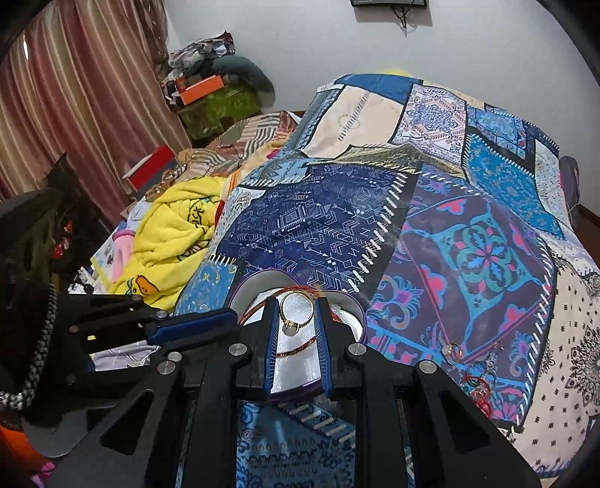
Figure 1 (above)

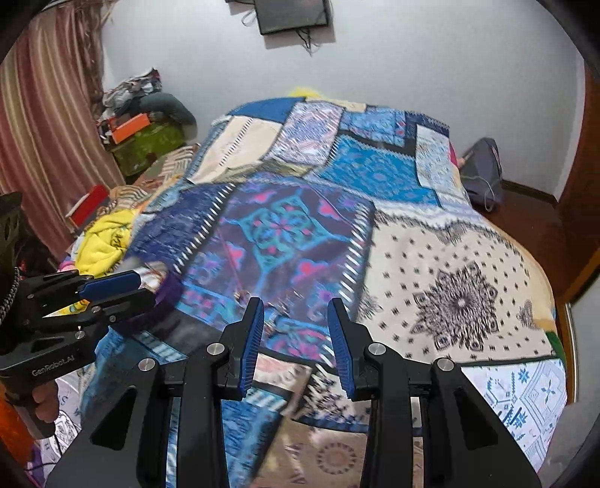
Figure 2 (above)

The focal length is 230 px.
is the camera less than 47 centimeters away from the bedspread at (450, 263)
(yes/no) Yes
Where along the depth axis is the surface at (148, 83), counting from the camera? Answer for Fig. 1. 113.3 centimeters
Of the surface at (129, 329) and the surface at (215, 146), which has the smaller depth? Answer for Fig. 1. The surface at (129, 329)
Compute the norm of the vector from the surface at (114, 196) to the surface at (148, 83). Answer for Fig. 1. 87.8 centimeters
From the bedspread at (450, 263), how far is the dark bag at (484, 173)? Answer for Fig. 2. 121.3 centimeters
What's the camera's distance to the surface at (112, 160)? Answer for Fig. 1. 117.4 centimeters
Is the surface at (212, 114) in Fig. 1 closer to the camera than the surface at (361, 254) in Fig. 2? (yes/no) No
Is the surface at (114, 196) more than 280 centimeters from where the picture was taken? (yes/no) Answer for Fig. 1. No
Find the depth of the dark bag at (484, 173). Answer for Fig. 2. 90.6 centimeters
